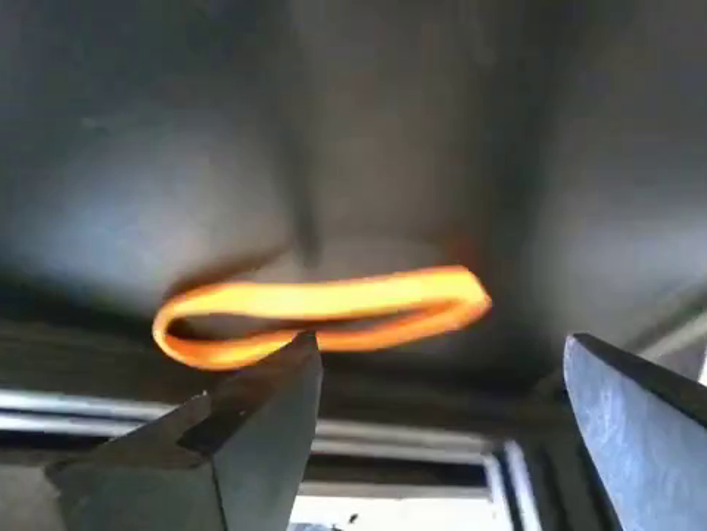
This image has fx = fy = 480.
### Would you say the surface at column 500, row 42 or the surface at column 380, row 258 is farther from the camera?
the surface at column 380, row 258

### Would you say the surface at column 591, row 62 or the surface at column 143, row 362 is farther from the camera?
the surface at column 143, row 362

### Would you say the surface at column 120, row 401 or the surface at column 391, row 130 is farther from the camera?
the surface at column 120, row 401

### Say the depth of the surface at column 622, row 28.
0.078 m

